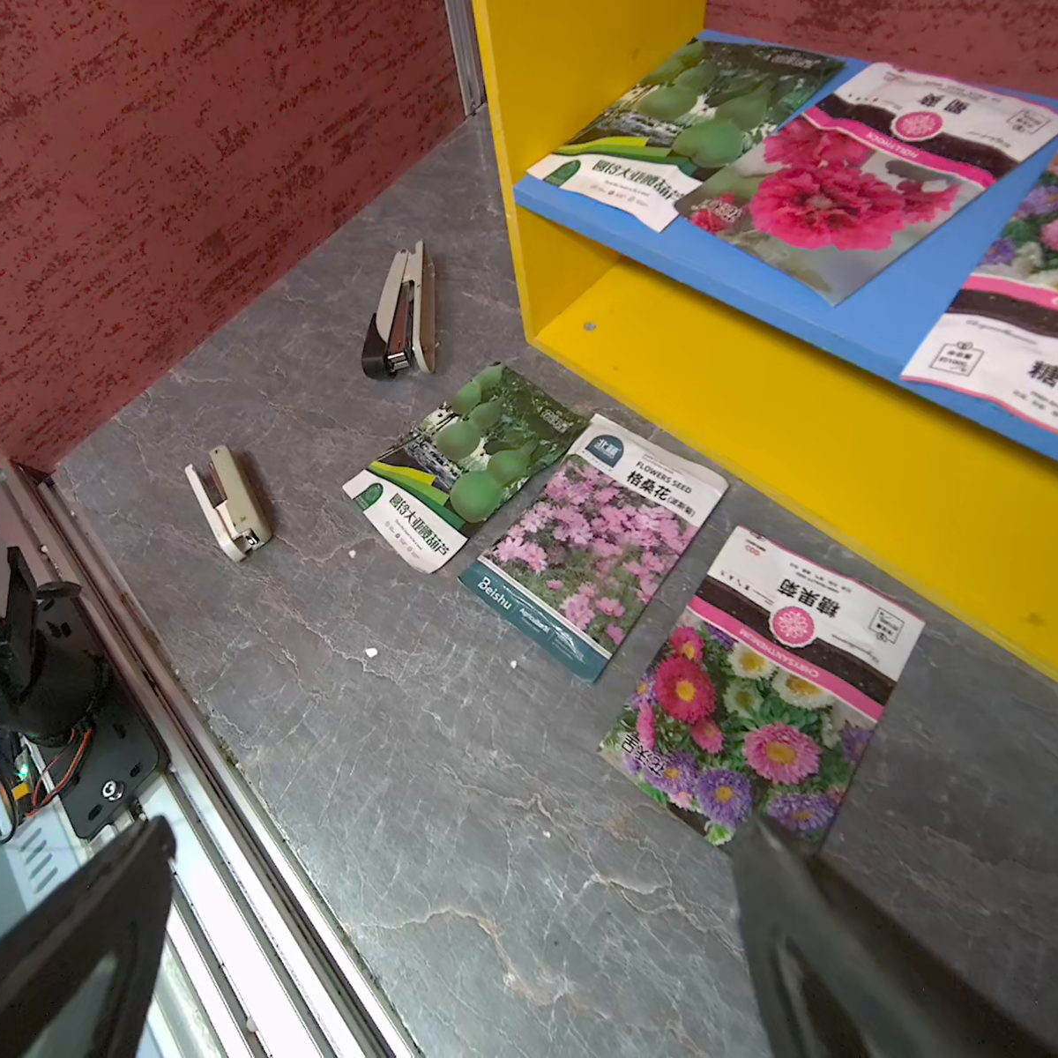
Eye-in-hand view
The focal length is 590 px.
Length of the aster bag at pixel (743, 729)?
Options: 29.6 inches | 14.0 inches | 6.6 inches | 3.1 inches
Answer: 6.6 inches
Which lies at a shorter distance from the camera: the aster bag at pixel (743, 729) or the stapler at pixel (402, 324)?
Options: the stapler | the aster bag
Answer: the aster bag
